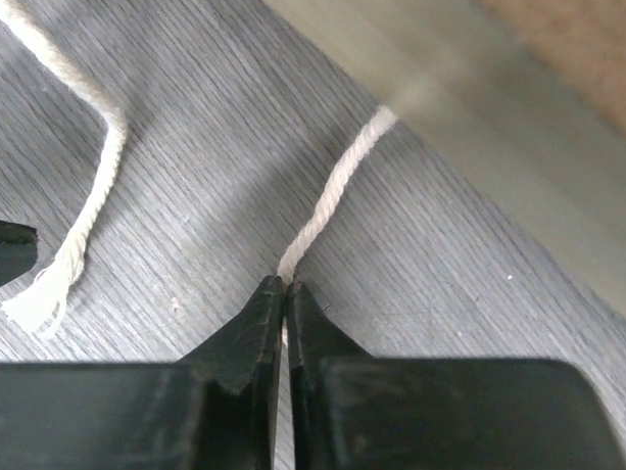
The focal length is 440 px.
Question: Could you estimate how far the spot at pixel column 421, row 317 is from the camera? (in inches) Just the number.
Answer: 6.1

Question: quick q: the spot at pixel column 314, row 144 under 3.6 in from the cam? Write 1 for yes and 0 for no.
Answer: 0

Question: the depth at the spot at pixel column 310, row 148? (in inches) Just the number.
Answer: 5.8

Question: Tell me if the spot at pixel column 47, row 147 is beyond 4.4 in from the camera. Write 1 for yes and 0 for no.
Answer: 1

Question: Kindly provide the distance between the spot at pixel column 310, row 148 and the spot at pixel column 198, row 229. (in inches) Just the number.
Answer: 1.8

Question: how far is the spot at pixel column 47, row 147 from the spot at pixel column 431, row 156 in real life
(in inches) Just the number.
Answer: 5.0

